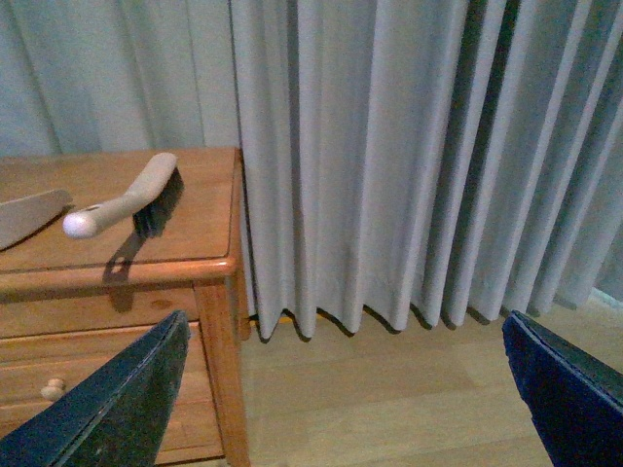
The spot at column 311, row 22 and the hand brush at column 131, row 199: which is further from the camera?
spot at column 311, row 22

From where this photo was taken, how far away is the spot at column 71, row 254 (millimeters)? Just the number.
421

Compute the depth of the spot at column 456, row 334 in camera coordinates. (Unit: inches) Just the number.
40

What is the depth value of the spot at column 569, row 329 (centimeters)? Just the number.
104

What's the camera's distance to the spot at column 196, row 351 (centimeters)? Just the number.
51

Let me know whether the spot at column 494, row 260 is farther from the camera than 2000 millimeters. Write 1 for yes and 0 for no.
0

